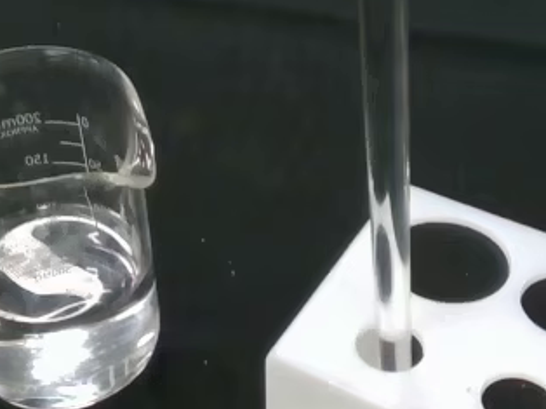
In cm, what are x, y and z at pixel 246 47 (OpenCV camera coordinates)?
(-1.2, -7.3, 49.1)

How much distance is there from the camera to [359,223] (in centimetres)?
40.5

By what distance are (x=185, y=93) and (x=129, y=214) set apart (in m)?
0.169

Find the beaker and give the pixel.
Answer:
(37, 241)

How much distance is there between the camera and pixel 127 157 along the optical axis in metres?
0.296

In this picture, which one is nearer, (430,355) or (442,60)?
(430,355)

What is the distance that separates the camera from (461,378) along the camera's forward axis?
0.777ft

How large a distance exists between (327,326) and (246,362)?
4.45 inches

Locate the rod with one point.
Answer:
(383, 86)

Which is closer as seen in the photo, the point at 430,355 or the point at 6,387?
the point at 430,355

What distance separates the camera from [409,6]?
51.6cm

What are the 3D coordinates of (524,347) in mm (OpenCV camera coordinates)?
(56, 32, 244)

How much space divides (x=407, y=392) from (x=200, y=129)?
0.233 meters

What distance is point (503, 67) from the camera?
47.8 cm

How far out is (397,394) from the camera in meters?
0.234

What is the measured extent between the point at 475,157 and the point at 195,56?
13.8 centimetres

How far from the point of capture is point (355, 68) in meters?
0.479

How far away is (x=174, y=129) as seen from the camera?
447 millimetres

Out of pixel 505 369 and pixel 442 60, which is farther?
pixel 442 60
